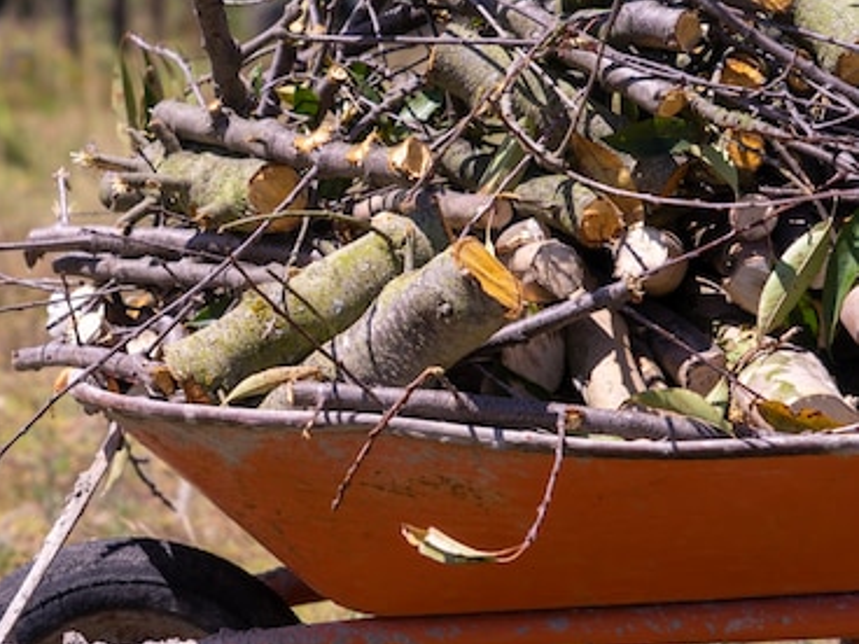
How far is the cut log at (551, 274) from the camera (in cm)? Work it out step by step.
Edge pixels: (509, 267), (585, 268)
True size: about 9.9 cm
Size in the image = sqrt((585 - 509)^2 + (268 - 267)^2) = 76 px
Focal length: about 3470 px
Distance = focal length * true size / size in the image = 3470 * 9.9 / 76 = 452.0 cm
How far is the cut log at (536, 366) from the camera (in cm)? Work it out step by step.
Edge pixels: (499, 361), (565, 361)
True size: about 8.9 cm
Size in the image = 565 - 499 = 66 px
Distance = focal length * true size / size in the image = 3470 * 8.9 / 66 = 467.9 cm
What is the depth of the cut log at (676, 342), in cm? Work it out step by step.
Edge pixels: (632, 305), (713, 387)
True size: about 15.4 cm
Size in the image = sqrt((713 - 632)^2 + (387 - 305)^2) = 115 px
Distance = focal length * true size / size in the image = 3470 * 15.4 / 115 = 464.7 cm
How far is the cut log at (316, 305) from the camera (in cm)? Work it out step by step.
Edge pixels: (180, 390), (418, 227)
True size: about 39.3 cm
Size in the image = sqrt((418 - 180)^2 + (390 - 227)^2) = 288 px
Distance = focal length * true size / size in the image = 3470 * 39.3 / 288 = 473.5 cm
